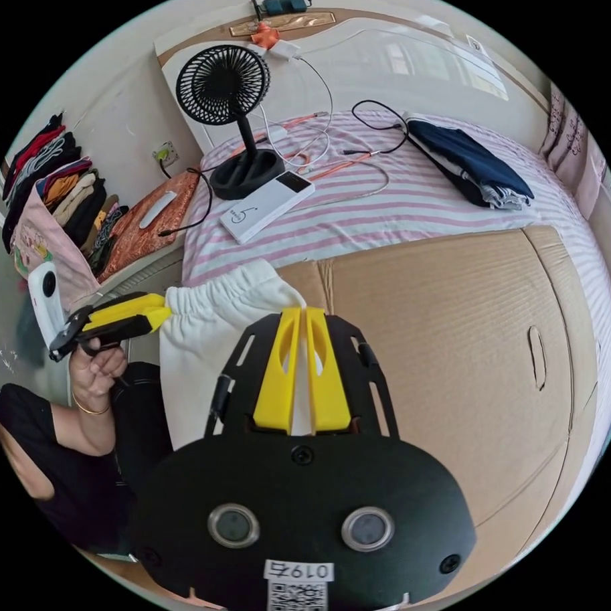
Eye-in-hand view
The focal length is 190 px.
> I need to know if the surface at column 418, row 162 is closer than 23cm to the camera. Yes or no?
No.
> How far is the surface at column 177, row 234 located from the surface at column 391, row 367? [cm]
94.2cm.
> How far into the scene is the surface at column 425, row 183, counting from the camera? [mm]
483mm.
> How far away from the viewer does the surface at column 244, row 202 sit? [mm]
522mm.
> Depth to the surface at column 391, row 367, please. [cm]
33.3cm.
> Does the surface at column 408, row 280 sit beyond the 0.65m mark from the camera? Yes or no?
No.
